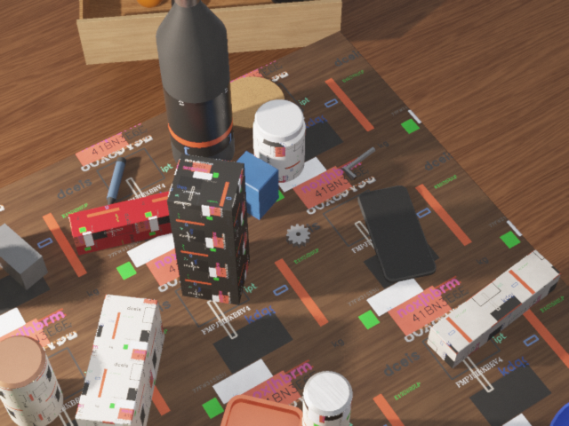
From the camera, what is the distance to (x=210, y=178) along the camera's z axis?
121.4 centimetres

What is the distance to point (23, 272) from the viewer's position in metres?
1.352

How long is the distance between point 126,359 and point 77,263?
0.751 feet

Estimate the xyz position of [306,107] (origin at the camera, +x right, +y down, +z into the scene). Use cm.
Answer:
(3.2, -15.3, 155.2)

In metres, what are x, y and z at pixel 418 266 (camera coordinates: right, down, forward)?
(0.174, 0.070, 1.391)

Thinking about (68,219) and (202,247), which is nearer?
(202,247)

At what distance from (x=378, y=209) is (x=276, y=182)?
14.3cm

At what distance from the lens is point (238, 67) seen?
9.279 ft

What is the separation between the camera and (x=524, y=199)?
8.493ft

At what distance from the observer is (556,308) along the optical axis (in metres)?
1.365

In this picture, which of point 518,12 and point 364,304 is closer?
point 364,304

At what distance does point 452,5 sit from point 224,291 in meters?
1.826

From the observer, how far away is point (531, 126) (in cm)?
271.5

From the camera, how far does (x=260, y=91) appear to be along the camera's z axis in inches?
61.59

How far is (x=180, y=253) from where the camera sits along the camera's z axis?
128.8 centimetres

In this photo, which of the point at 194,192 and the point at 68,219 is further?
the point at 68,219

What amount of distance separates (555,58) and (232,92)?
60.16 inches
